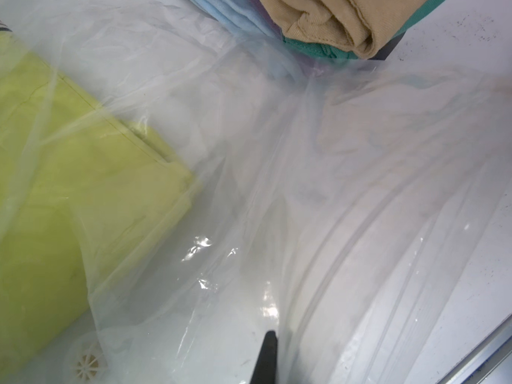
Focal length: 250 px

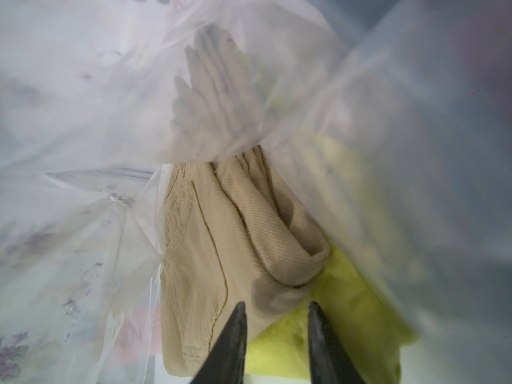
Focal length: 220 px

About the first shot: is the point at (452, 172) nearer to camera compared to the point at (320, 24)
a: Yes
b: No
b
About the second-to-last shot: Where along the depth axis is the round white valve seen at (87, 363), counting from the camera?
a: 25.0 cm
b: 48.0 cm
a
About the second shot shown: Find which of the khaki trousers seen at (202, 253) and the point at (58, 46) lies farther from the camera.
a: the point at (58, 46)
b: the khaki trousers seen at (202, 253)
a
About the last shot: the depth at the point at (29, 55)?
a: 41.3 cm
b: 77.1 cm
a
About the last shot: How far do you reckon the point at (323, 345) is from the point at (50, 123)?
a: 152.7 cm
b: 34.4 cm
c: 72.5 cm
c
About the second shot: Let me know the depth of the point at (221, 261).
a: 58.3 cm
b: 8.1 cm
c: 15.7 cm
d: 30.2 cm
c
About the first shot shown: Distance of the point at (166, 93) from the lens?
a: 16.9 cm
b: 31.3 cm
b
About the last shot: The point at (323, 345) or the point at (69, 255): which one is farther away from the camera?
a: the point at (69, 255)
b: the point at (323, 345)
a
